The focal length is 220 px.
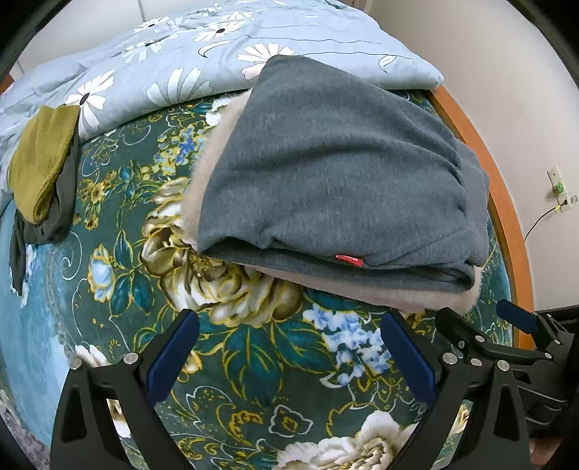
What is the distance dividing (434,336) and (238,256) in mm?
265

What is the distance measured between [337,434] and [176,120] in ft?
1.71

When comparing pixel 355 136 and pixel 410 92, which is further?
pixel 410 92

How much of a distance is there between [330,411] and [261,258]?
0.20 meters

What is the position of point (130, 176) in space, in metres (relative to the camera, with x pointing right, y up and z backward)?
(-0.246, 0.111, -0.275)

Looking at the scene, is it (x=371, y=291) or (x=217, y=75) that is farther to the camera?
(x=217, y=75)

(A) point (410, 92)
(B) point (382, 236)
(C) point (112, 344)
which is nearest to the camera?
(B) point (382, 236)

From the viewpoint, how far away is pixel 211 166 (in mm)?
170

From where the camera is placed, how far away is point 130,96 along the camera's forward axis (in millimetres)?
269

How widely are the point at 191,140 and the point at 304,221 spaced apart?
260mm

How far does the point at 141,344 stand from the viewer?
0.22m

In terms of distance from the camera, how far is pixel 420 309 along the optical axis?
0.20m

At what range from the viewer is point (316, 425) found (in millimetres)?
197

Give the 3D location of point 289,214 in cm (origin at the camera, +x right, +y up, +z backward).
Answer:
(0.2, 2.2, -14.9)

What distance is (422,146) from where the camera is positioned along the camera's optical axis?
16.7 centimetres

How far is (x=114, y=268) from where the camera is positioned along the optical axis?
23.8 centimetres

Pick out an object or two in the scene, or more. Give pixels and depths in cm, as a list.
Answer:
- floral bedspread [253,354]: 22.2 cm

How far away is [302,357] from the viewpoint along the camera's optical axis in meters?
0.22
